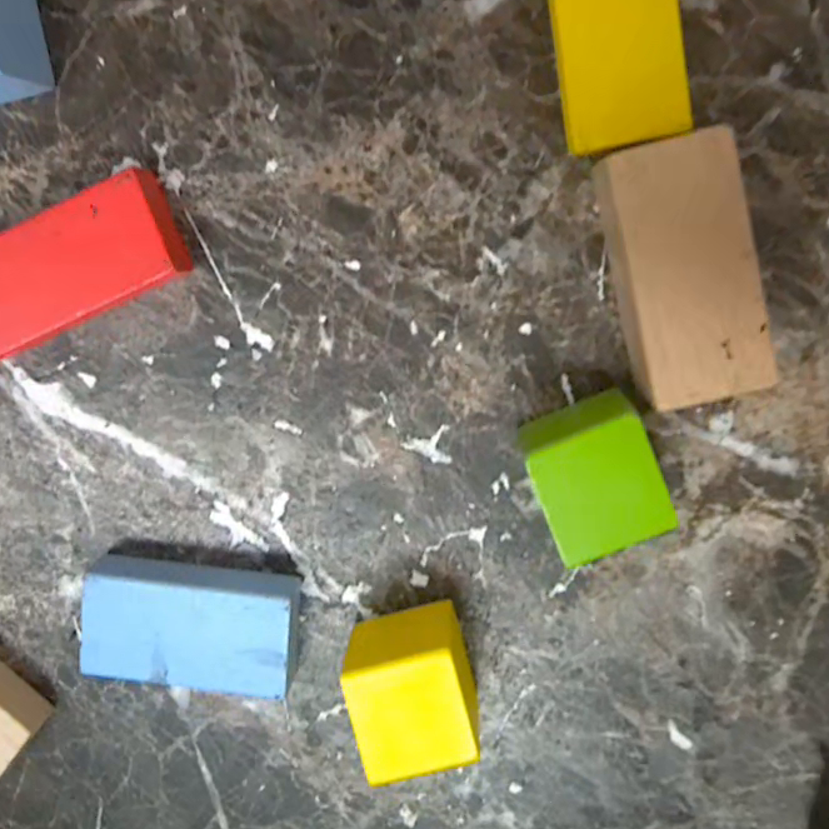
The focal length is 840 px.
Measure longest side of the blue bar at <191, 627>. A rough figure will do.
0.06m
